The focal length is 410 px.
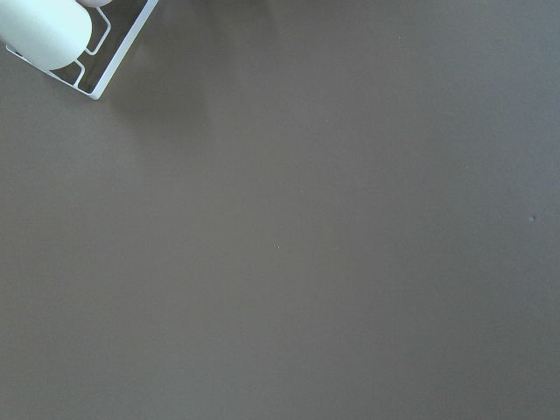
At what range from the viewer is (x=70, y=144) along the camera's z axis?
0.467 meters

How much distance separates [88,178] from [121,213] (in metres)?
0.057

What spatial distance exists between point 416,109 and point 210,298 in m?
0.299

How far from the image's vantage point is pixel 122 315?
1.434 ft

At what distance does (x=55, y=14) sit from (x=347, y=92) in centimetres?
29.1

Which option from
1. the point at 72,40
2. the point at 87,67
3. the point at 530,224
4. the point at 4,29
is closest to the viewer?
the point at 4,29

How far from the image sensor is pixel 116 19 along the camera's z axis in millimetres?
468

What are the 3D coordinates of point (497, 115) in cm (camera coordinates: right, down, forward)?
(22.9, -10.2, 42.8)

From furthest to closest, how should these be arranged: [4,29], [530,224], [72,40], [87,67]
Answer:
[87,67], [530,224], [72,40], [4,29]

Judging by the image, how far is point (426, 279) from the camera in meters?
0.414

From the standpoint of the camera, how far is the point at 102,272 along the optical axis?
1.460 feet

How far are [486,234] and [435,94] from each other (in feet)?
0.516

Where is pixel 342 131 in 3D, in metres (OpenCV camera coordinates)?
(0.067, -0.087, 0.441)

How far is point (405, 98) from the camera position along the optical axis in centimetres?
43.9

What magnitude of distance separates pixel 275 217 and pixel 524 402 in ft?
0.996

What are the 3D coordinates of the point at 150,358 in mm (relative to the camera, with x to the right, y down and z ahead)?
(-136, 154, 428)

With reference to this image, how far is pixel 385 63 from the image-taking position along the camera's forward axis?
446 mm

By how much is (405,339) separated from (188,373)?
8.86 inches

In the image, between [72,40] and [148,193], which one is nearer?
[72,40]

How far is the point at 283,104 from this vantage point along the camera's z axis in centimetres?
45.1

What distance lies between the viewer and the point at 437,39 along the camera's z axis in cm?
44.5

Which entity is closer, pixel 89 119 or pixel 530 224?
pixel 530 224
